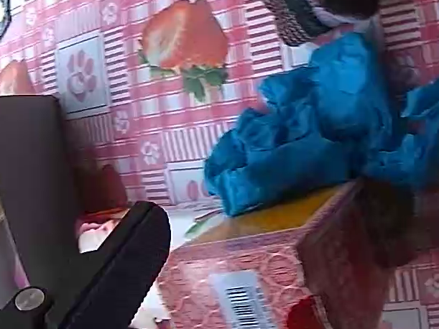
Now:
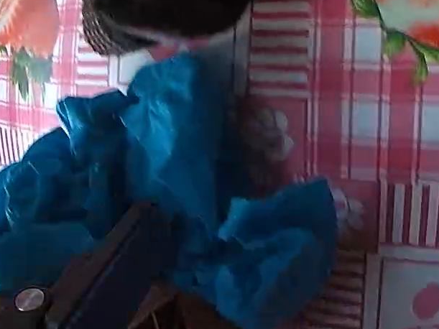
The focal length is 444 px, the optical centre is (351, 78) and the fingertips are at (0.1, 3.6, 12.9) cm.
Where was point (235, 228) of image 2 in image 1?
[413, 107]
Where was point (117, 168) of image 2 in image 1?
[315, 109]
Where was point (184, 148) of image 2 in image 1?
[371, 76]
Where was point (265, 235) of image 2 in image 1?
[429, 106]
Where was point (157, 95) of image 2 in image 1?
[343, 55]
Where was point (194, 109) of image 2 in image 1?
[370, 56]
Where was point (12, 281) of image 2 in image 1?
[271, 191]
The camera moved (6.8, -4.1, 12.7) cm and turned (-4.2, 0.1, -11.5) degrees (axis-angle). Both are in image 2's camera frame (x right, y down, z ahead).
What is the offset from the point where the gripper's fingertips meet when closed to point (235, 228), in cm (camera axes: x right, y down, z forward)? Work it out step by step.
In image 1: (413, 107)
Lens distortion: noticeable, but triangulation still works here
Corrected for the turn = (413, 107) rotated by (4.2, -0.1, 11.5) degrees = (408, 86)
Parallax in x = 408 - 235 = 173 px
Pixels from centre = 408 - 351 = 57 px
Depth = (focal length · move right - pixels from centre · move ahead) / parallax = (444 · 6.8 - 57 · 12.7) / 173 = (3019.2 - 723.9) / 173 = 2295.3 / 173 = 13.3 cm
Right of the camera ≈ -3.7 cm
Down from the camera ≈ 4.8 cm
From the fingertips = (right, down, depth) - fingertips = (-3.7, 4.8, 13.3) - (0.1, 3.6, 12.9) = (-3.8, 1.2, 0.4) cm
Would closing now pinch that exact spot? maybe
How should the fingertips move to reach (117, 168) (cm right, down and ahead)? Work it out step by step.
In image 1: (315, 109)
Lens distortion: too large to triangulate
Estimated depth ≈ 15.4 cm
Right of the camera ≈ -9.2 cm
Down from the camera ≈ 3.5 cm
From the fingertips = (right, down, depth) - fingertips = (-9.2, 3.5, 15.4) - (0.1, 3.6, 12.9) = (-9.3, -0.1, 2.5) cm
Would closing now pinch that exact spot? no
